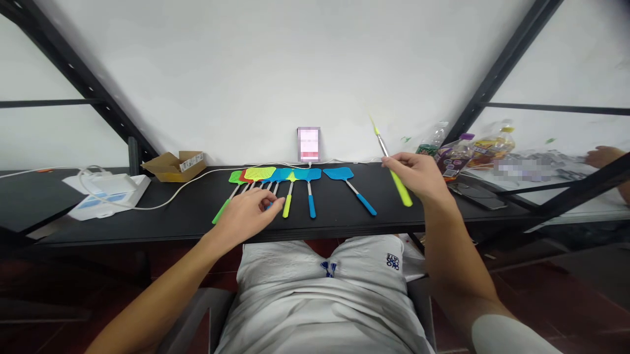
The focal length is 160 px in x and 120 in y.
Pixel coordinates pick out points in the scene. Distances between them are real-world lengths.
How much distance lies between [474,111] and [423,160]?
54.3cm

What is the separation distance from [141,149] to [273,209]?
0.634 meters

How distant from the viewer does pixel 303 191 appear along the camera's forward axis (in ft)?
1.519

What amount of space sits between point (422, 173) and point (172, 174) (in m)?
0.694

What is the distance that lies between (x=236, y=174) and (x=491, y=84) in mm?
905

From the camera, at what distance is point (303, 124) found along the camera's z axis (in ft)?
2.138

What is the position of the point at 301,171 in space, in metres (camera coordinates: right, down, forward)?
(-0.062, -0.028, 0.582)

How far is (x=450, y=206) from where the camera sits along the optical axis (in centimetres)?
24.4

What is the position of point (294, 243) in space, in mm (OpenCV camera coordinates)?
(-76, 277, 501)

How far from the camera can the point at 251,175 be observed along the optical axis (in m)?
0.540

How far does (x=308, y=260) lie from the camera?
429 millimetres

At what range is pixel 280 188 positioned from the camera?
0.476 meters

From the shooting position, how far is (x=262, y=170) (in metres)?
0.579

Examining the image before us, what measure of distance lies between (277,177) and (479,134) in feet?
2.793

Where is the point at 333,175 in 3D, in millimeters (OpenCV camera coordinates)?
(56, -12, 564)

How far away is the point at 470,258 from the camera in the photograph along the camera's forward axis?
249 mm

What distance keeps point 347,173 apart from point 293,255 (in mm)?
382

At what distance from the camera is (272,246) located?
0.468 m
